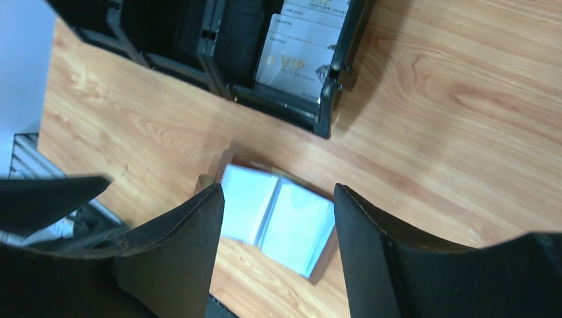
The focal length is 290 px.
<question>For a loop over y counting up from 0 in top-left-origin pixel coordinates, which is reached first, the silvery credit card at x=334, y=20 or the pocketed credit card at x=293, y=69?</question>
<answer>the silvery credit card</answer>
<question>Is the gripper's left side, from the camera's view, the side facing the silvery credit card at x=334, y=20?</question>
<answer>no</answer>
